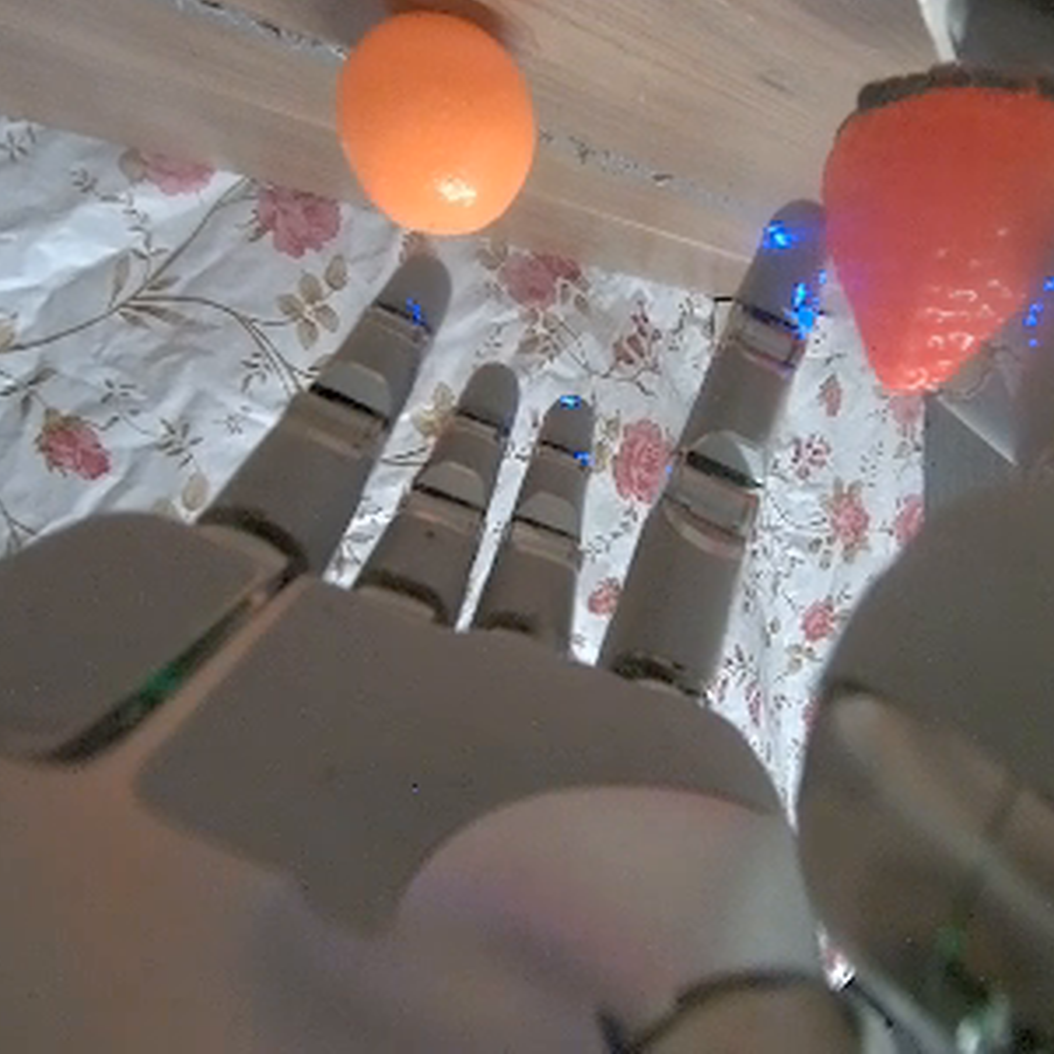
Q: How wide does the orange near (435, 106) measure?
A: Around 68 mm, I'd say.
Q: Depth of the orange near (435, 106) from the viewer?
A: 269 mm or so.
